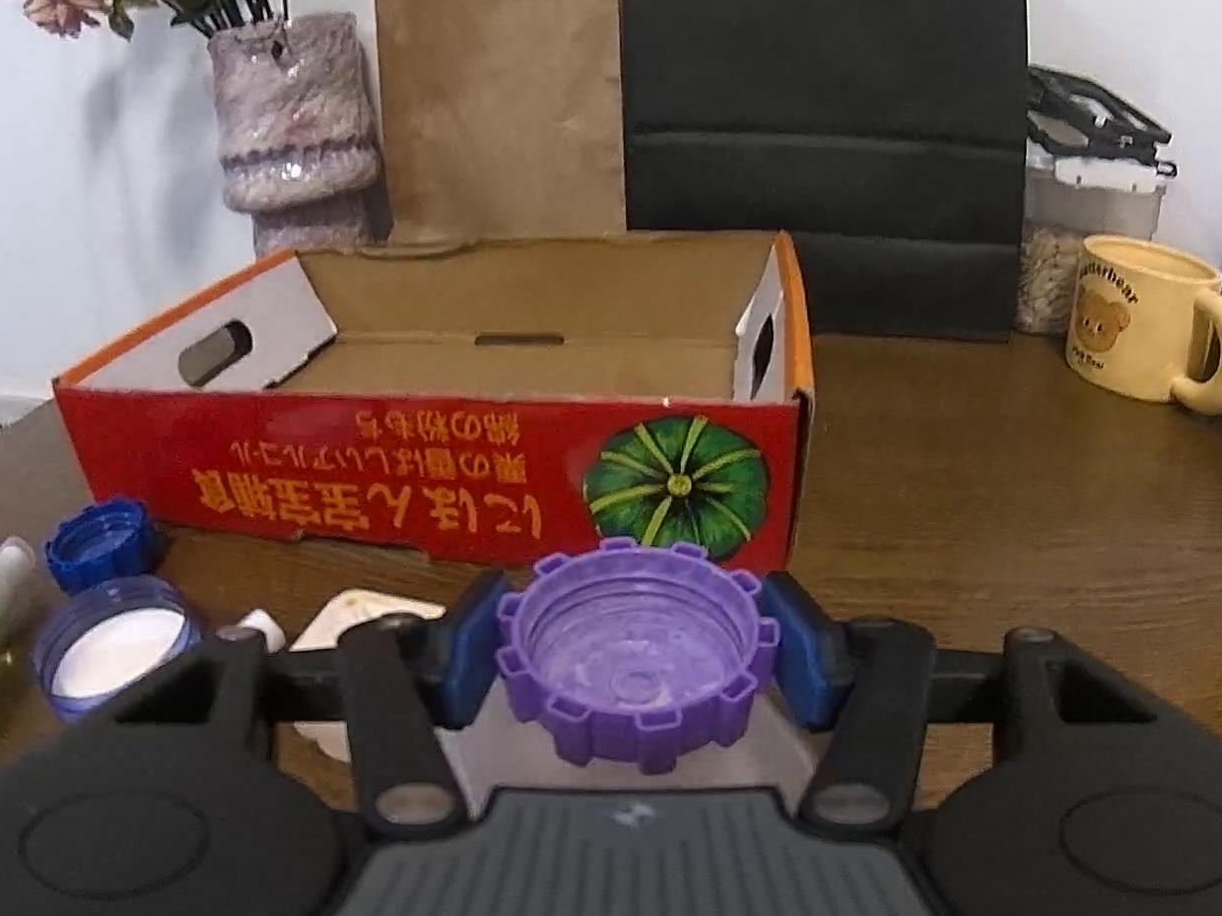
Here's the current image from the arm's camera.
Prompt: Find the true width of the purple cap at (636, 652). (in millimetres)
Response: The estimated width of the purple cap at (636, 652) is 46 mm.

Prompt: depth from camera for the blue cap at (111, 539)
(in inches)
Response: The blue cap at (111, 539) lies at roughly 10.0 in from the camera.

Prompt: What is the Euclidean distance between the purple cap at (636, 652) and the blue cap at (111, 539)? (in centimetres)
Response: In the real scene, the purple cap at (636, 652) and the blue cap at (111, 539) are separated by 25.6 cm, point to point.

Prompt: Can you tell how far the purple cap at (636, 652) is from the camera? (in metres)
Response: Along the camera's viewing axis, the purple cap at (636, 652) is 0.128 m out.

